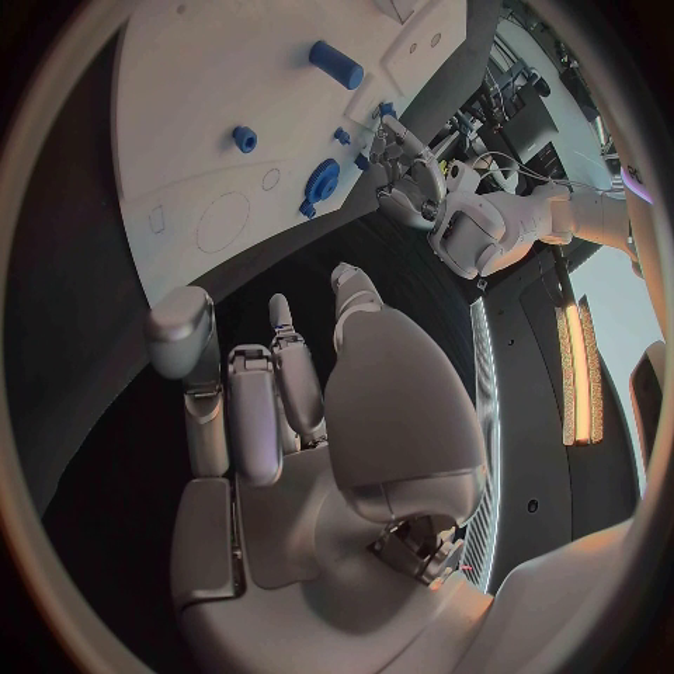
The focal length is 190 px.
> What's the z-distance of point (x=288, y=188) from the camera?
The camera is 20.3 cm from point (x=288, y=188).
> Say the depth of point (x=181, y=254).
Close to 13.5 cm.
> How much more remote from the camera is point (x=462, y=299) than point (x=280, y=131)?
214.8 cm, approximately.
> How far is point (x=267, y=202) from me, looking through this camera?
I'd say 19.1 cm.
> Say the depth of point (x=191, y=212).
That's 11.5 cm.
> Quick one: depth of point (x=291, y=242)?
It's roughly 35.1 cm from the lens.
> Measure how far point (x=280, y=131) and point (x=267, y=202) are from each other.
About 8.3 cm apart.
